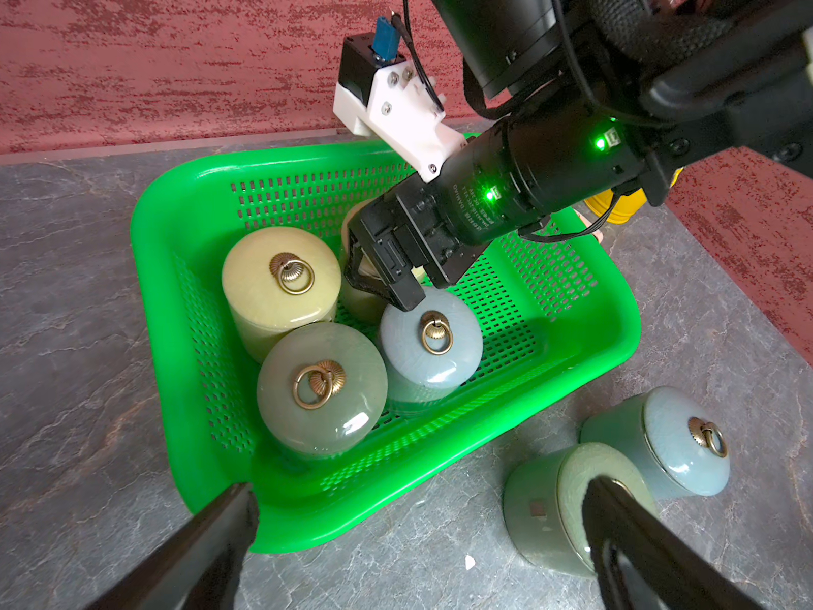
> What planar move lines the claw up with the green basket at 189,174, no forward motion? A rough figure will do.
Left 17cm and up 5cm.
> gripper pushed 8.5cm where it points... still short of the green basket at 189,174? Write 1 for yes and 0 for no.
1
> Estimate the straight-line distance from the gripper tips to the cream canister at 282,280. A rough figure will do.
18cm.
